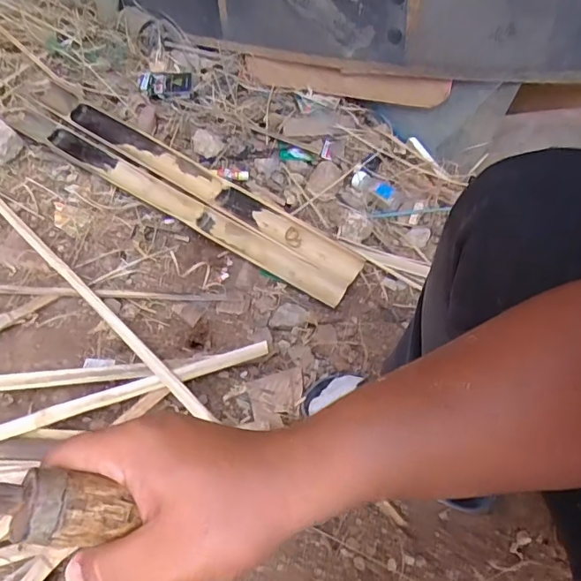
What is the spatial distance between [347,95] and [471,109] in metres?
0.24

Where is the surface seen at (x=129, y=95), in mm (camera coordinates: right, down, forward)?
(-334, -403, 1065)

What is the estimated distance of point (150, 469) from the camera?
22.8 cm

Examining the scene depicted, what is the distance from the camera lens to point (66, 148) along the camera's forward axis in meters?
1.00

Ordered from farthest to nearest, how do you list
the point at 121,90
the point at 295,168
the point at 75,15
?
the point at 75,15 > the point at 121,90 > the point at 295,168

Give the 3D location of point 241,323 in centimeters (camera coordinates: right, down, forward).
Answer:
(-7.8, 5.3, 82.2)

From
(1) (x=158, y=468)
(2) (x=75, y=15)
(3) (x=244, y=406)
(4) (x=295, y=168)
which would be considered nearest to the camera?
(1) (x=158, y=468)

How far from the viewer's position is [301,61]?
3.398ft

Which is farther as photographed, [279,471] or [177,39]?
[177,39]

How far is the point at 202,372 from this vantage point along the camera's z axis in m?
0.72

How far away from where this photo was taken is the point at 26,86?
1112 mm

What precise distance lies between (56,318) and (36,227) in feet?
0.70

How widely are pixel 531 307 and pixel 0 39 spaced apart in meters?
1.30

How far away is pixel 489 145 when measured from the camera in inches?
36.48

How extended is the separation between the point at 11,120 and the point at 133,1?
0.43 m

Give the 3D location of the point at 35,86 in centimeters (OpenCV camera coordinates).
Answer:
(-54.5, -43.6, 110.1)

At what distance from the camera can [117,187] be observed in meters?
0.96

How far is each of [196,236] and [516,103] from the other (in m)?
0.61

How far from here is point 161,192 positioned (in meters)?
0.95

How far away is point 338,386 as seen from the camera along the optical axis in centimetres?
73.3

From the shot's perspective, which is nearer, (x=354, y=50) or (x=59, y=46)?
(x=354, y=50)

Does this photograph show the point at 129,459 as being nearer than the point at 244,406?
Yes

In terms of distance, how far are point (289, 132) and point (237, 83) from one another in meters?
0.19
